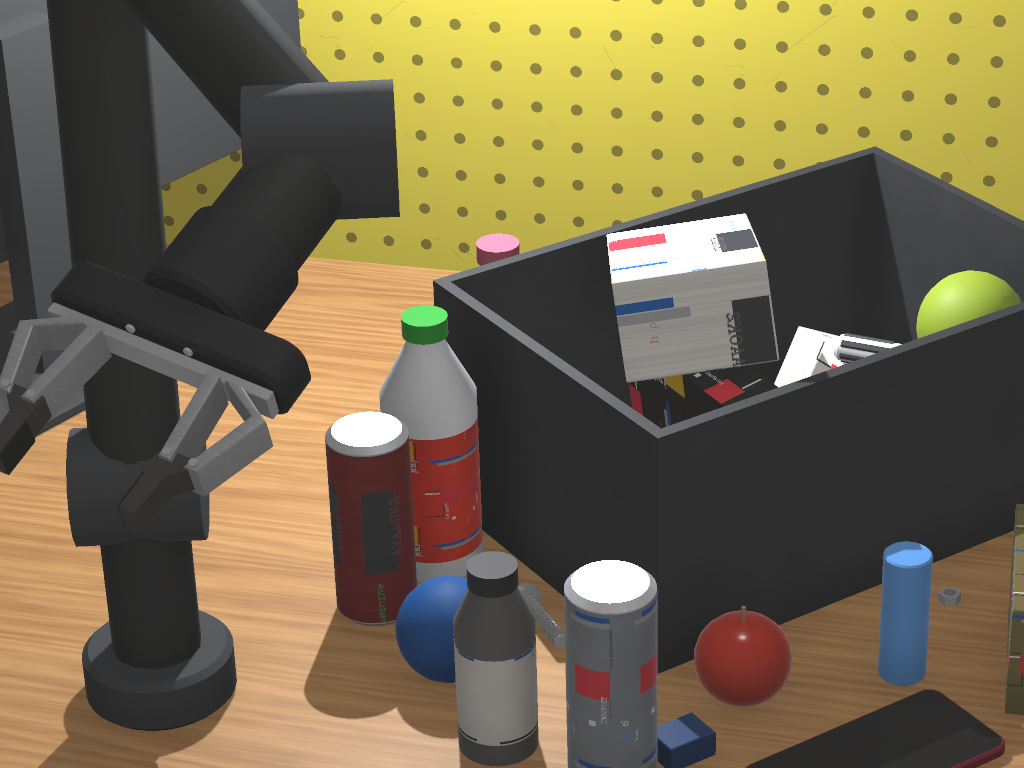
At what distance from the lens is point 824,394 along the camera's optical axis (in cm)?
161.7

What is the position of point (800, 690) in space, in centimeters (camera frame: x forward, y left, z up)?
(161.6, -17.8, -19.0)

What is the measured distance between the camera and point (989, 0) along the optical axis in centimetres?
201.9

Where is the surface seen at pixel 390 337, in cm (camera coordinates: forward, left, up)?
(204.5, 9.5, 3.6)

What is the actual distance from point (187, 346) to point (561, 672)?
1.550ft

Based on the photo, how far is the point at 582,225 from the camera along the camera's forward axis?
2.203 metres

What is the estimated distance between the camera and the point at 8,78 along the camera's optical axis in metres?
1.873

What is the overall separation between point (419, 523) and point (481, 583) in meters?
0.213

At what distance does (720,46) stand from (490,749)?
752mm

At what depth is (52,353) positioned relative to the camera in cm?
198.8

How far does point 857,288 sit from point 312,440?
1.390 ft

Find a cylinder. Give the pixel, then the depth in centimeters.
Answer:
(905, 613), 159.0 centimeters

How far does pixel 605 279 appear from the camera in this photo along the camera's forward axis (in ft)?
5.972

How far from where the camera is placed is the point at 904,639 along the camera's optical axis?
159.9 centimetres

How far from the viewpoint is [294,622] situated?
1.698 meters

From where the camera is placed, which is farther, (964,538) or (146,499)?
(964,538)

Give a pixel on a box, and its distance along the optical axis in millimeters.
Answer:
(691, 298), 1629 millimeters

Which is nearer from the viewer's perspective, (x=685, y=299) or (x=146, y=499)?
(x=146, y=499)

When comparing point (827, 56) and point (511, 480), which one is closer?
point (511, 480)
